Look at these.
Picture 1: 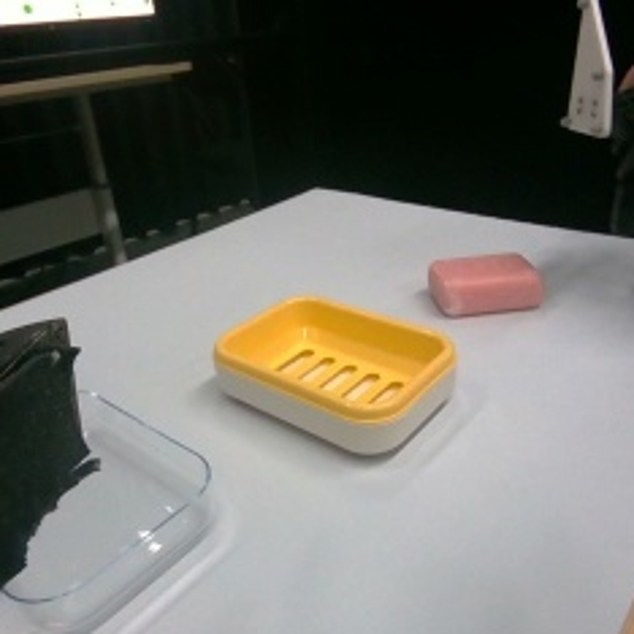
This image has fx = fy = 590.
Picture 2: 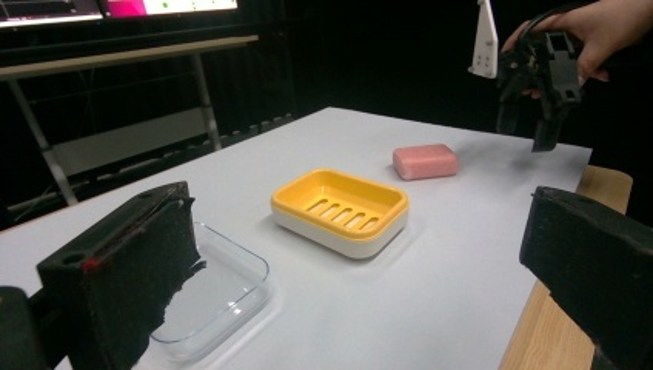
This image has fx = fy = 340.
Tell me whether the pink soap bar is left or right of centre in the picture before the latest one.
Right
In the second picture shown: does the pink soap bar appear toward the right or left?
Right
